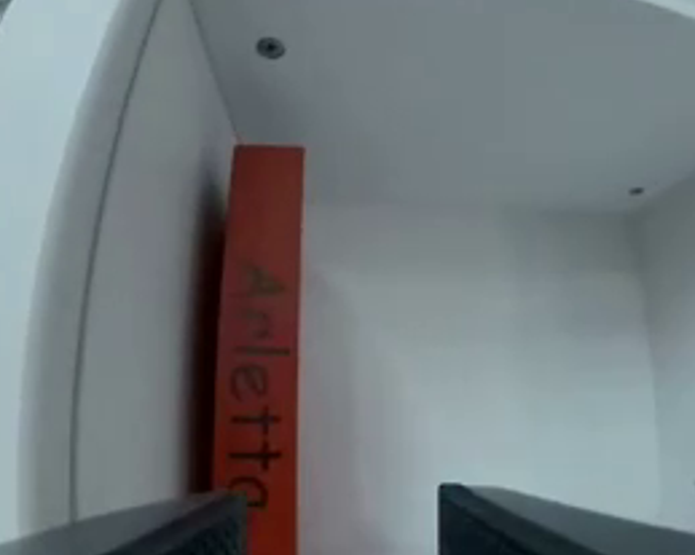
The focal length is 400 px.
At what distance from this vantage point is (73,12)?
10.8cm

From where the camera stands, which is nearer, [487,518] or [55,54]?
[487,518]

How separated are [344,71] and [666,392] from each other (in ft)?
1.273

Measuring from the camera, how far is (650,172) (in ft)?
0.973

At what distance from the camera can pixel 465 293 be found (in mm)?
349

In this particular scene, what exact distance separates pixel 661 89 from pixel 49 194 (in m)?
0.312

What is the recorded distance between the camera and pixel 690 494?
26.4cm

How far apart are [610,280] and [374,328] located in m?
0.241

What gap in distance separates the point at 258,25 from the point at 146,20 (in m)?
0.070

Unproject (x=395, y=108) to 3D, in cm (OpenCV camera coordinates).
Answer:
(3.0, -10.7, 24.6)

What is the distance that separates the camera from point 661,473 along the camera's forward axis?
0.303 meters

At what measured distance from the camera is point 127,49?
119 mm

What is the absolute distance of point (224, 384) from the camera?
6.38 inches

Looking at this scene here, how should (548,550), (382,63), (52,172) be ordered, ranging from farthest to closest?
(382,63), (52,172), (548,550)

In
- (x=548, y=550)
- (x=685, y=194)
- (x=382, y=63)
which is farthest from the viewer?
(x=685, y=194)

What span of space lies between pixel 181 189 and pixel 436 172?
210mm

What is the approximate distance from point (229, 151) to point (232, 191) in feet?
0.233

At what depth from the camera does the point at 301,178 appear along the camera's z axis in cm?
19.5

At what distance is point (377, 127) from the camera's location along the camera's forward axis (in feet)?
0.872

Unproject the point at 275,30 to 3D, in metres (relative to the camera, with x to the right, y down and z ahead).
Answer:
(-0.037, -0.125, 0.188)

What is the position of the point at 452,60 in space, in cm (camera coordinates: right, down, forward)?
(5.7, -12.0, 20.6)

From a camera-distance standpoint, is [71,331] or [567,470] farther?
[567,470]

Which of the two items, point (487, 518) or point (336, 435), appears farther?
point (336, 435)
